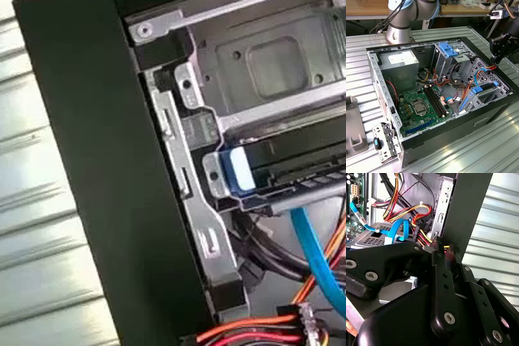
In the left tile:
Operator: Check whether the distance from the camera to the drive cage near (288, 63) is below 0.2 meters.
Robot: No.
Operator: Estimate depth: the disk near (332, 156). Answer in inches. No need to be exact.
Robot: 8
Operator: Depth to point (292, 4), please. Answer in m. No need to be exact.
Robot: 0.33
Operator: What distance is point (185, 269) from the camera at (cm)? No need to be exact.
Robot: 18
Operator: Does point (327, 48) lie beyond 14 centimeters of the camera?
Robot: Yes.
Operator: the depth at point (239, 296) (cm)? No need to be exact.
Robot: 19
